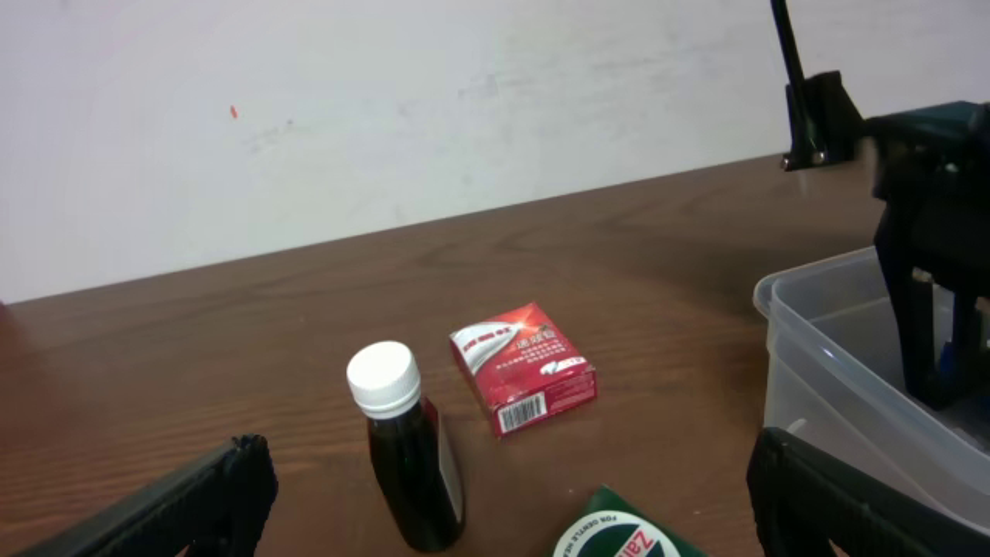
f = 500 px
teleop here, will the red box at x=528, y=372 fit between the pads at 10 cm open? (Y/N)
Y

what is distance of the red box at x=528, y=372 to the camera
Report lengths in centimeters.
31.6 cm

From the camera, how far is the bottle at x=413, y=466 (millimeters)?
231 mm

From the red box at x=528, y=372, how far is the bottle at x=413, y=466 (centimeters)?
10.6 cm

